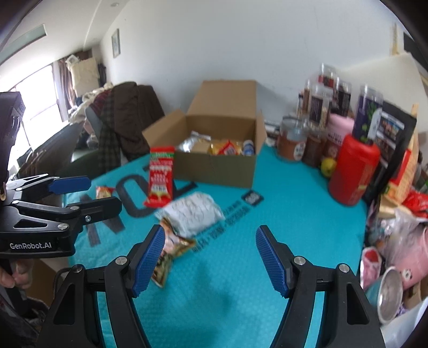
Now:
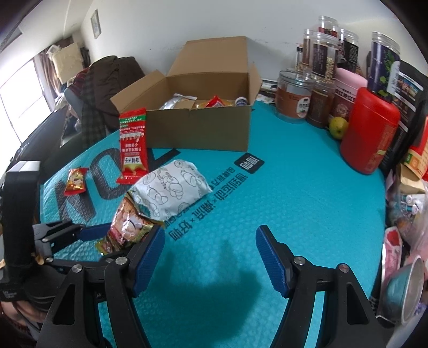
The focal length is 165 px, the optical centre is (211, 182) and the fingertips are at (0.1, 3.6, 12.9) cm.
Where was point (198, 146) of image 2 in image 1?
[212, 182]
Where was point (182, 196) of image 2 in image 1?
[203, 220]
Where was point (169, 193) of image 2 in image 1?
[193, 217]
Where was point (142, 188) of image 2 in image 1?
[172, 212]
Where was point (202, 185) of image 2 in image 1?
[218, 213]
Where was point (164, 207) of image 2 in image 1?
[189, 227]
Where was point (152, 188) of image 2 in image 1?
[182, 213]
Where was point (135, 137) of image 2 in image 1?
[163, 170]
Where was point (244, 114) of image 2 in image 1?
[251, 161]
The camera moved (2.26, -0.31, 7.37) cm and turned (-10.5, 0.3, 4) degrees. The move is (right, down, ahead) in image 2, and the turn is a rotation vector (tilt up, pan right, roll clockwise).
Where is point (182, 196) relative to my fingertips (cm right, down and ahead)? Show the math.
Same point in image 1: (203, 220)
Lens distortion: small
Corrected for the turn = (203, 220) rotated by (10.5, -0.3, -4) degrees = (204, 190)
Shift in x = 204 − 182 = 22 px
Pixels from centre = 204 − 211 = -7 px
Depth = (focal length × move right − pixels from centre × move ahead) / shift = (165 × 2.26 − (-7) × 7.37) / 22 = (372.9 − (-51.59)) / 22 = 424.49 / 22 = 19.3 cm
Right of the camera = (x − centre x) × depth / focal length = (182 − 211) × 19.3 / 165 = -3.4 cm
Down from the camera = (y − centre y) × depth / focal length = (196 − 182) × 19.3 / 165 = 1.6 cm
From the fingertips = (right, down, depth) − fingertips = (-3.4, 1.6, 19.3) − (0.1, 3.6, 12.9) = (-3.5, -2.0, 6.4) cm
Is that point where the fingertips would close? no
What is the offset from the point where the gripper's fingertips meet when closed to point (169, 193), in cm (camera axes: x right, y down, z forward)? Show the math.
Same point in image 1: (193, 217)
Lens distortion: small
Corrected for the turn = (193, 217) rotated by (10.5, -0.3, -4) degrees = (194, 187)
Shift in x = 194 − 169 = 25 px
Pixels from centre = 194 − 211 = -17 px
Depth = (focal length × move right − pixels from centre × move ahead) / shift = (165 × 2.26 − (-17) × 7.37) / 25 = (372.9 − (-125.29)) / 25 = 498.19 / 25 = 19.9 cm
Right of the camera ≈ -5.2 cm
Down from the camera ≈ 1.4 cm
From the fingertips = (right, down, depth) − fingertips = (-5.2, 1.4, 19.9) − (0.1, 3.6, 12.9) = (-5.3, -2.2, 7.0) cm
Is that point where the fingertips would close? no
